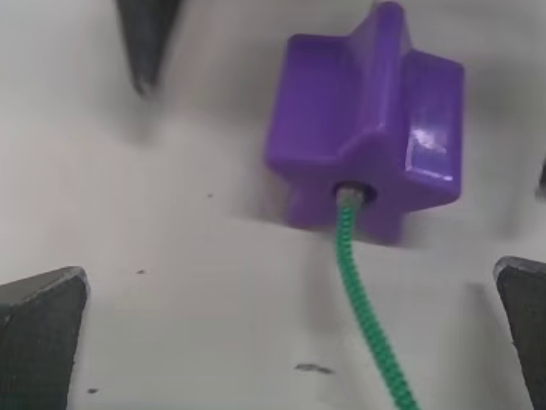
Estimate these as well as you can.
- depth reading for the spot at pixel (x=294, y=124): 10 cm
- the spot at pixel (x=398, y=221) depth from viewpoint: 11 cm
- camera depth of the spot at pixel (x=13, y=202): 11 cm
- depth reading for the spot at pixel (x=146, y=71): 11 cm
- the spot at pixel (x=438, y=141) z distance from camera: 10 cm
